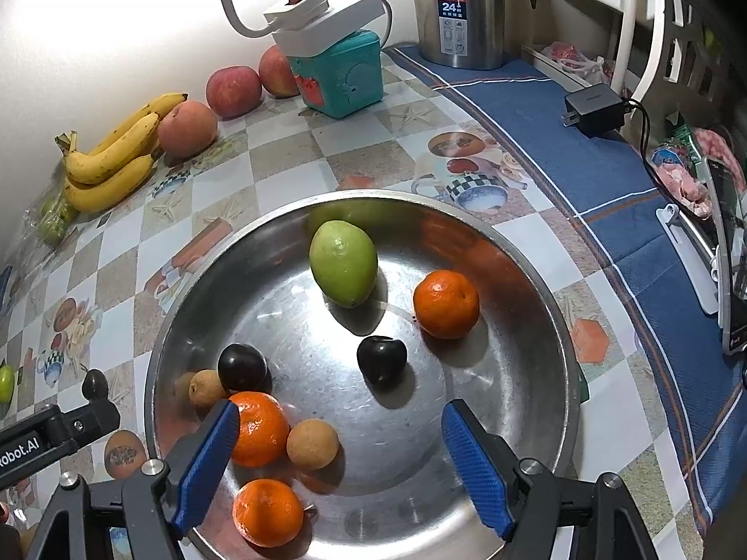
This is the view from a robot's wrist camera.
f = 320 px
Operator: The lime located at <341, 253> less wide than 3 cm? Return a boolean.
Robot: False
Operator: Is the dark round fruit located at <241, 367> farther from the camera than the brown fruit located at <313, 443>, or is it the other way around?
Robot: That would be the dark round fruit.
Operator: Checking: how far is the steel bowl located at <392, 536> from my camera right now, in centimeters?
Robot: It's roughly 13.6 cm from the lens.
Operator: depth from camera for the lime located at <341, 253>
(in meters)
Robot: Maybe 0.170 m.
